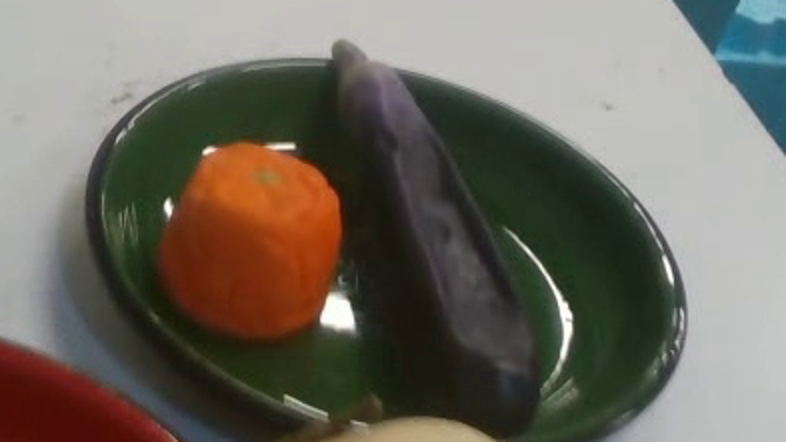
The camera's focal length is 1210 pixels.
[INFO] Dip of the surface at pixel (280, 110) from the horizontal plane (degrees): 48 degrees
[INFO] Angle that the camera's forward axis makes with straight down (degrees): 54 degrees
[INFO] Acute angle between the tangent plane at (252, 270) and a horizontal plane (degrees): 77 degrees
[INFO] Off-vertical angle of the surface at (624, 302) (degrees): 43 degrees
